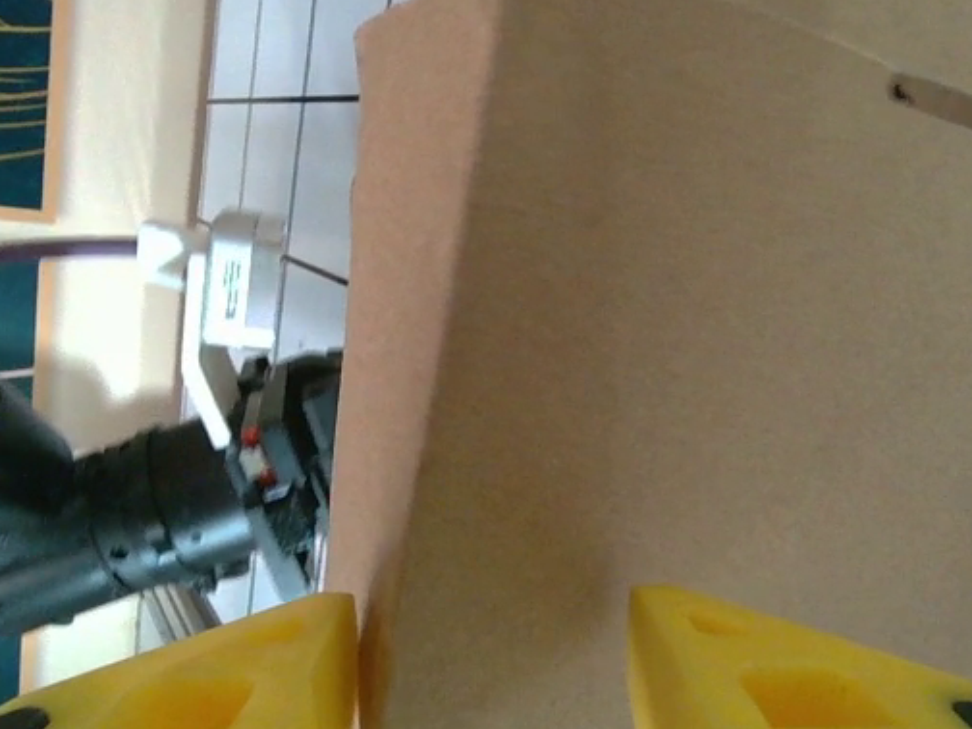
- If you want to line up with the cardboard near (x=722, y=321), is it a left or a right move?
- right
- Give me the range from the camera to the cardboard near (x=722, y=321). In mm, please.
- about 96 millimeters
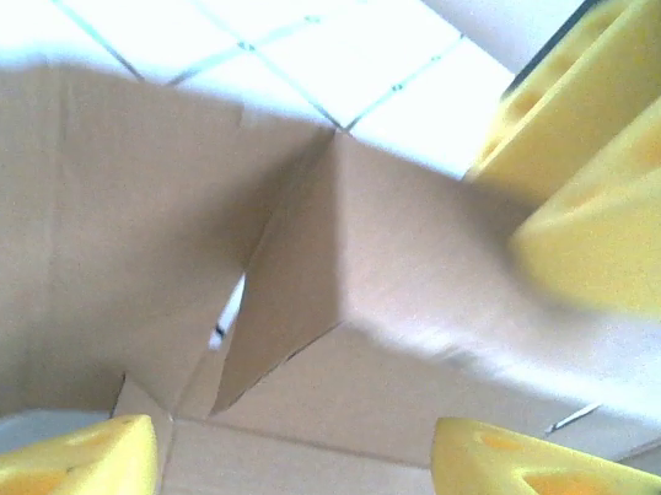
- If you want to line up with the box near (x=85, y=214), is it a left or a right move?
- left
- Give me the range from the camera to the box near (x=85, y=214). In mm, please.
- about 109 millimeters
